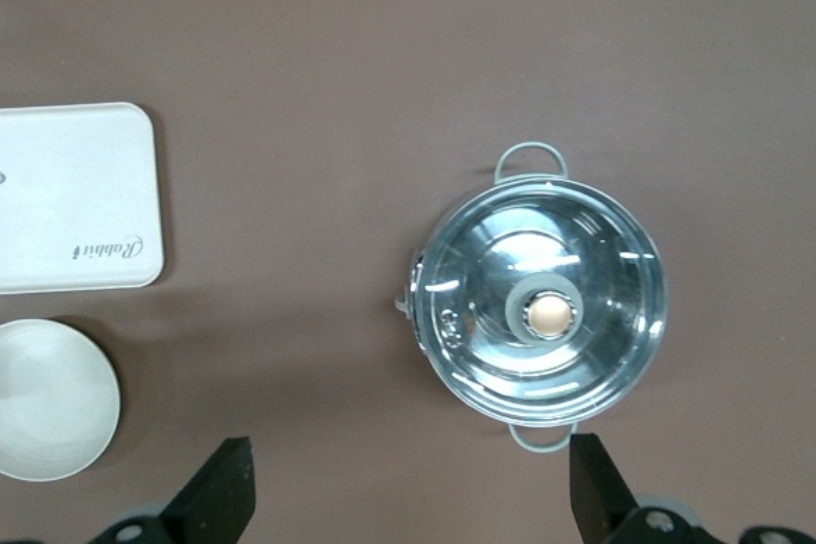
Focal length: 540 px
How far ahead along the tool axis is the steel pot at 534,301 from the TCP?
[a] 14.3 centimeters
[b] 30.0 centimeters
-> b
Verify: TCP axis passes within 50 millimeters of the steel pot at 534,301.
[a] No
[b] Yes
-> a
